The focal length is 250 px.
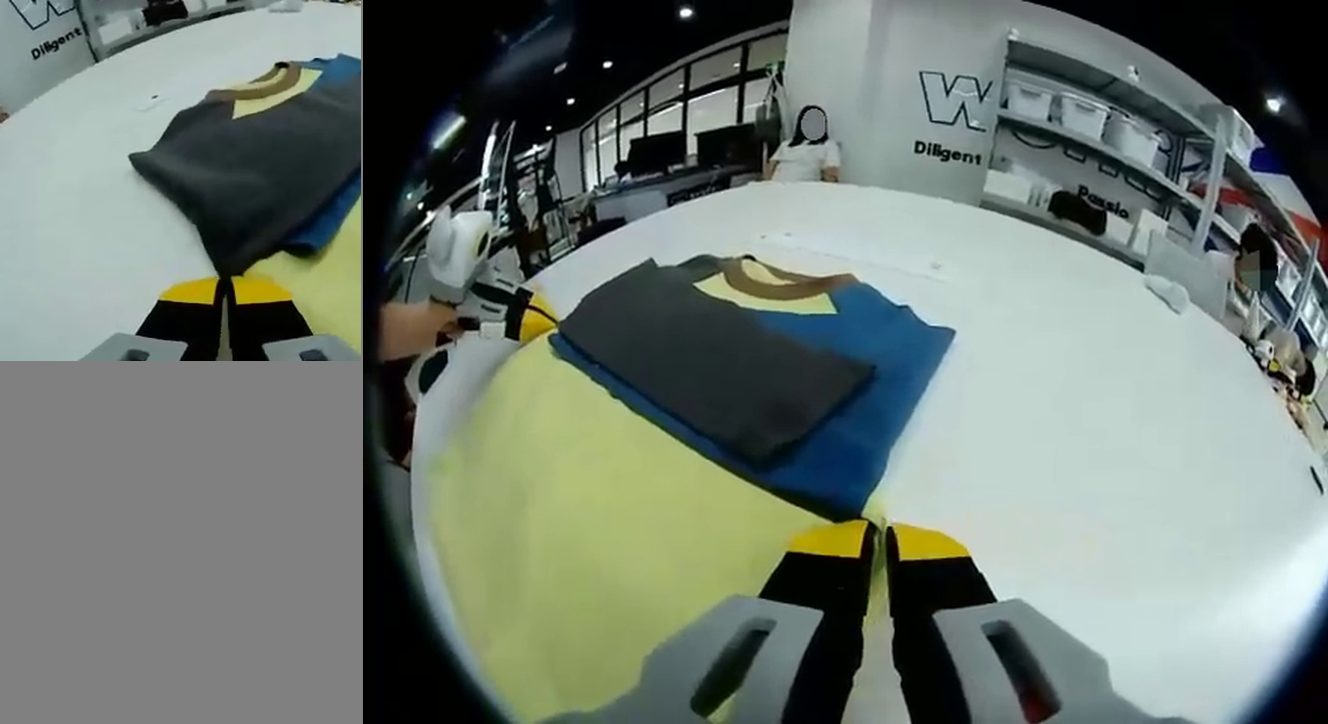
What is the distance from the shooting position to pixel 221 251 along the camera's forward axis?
129 mm

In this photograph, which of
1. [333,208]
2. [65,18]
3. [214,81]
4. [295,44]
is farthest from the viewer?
[65,18]

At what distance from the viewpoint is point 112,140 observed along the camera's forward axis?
279 millimetres

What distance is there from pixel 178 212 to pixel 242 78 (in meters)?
0.223

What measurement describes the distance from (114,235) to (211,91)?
0.196 m

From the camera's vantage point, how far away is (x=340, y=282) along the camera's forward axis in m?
0.094

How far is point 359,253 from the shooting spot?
0.100 meters

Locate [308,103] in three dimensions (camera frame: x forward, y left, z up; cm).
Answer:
(20.8, -12.2, 7.5)

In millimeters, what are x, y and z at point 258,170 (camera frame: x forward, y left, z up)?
(161, -53, 7)

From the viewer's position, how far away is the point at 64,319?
13.2cm

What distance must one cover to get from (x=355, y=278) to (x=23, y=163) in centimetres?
42.1

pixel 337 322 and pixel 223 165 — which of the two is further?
pixel 223 165

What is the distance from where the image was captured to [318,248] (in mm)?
110

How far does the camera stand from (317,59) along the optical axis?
28.9cm

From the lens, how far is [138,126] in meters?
0.283

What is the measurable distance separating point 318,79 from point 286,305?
265mm

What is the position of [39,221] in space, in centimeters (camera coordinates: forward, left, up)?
(21.4, 14.2, -4.1)

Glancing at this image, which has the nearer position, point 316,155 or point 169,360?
point 169,360

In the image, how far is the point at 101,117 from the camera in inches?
13.63

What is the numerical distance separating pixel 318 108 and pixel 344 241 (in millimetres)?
141

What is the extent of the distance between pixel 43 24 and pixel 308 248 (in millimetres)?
2569

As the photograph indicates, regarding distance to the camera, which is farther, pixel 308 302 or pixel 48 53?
pixel 48 53

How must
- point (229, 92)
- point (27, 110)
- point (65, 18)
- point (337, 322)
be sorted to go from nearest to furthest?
point (337, 322) → point (229, 92) → point (27, 110) → point (65, 18)
